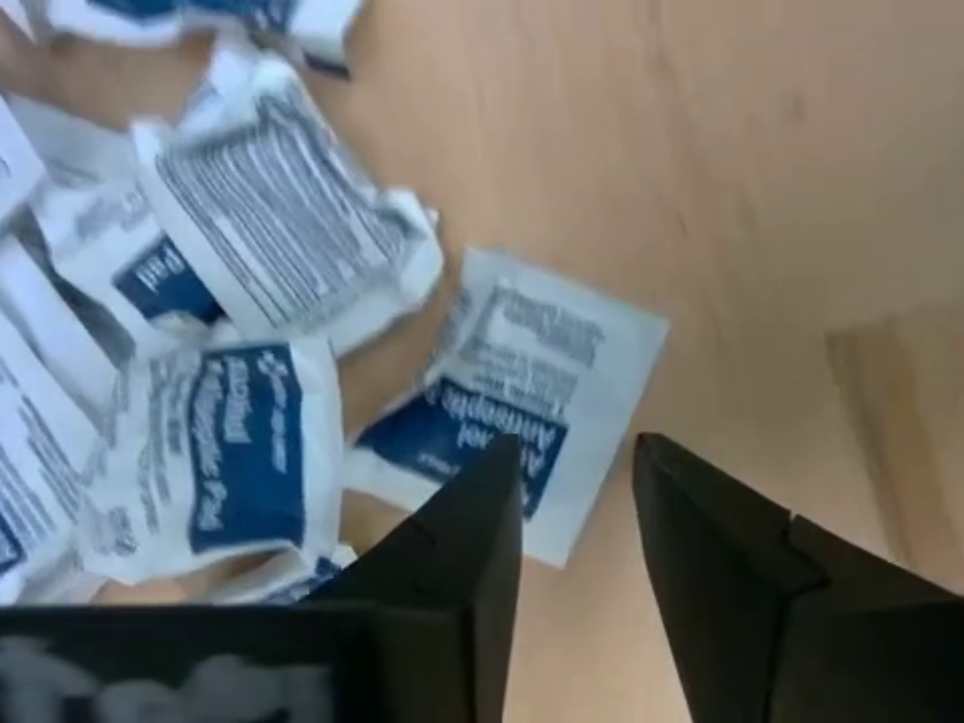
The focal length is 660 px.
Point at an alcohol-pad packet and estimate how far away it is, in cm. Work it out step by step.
Position in the image: (545, 354)
Endpoints: (428, 369), (614, 449)
Size in the image = √((614 - 428)² + (449 - 369)²) = 202 px
Real size ≈ 3.6 cm
Distance = focal length · real size / size in the image = 660 · 3.6 / 202 = 11.8 cm
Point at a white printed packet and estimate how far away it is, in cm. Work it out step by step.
Position in the image: (308, 248)
Endpoints: (217, 118), (380, 332)
Size in the image = √((380 - 217)² + (332 - 118)²) = 269 px
Real size ≈ 4.4 cm
Distance = focal length · real size / size in the image = 660 · 4.4 / 269 = 10.8 cm
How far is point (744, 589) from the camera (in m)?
0.072
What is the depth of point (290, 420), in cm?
10.9
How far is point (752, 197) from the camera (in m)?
0.105
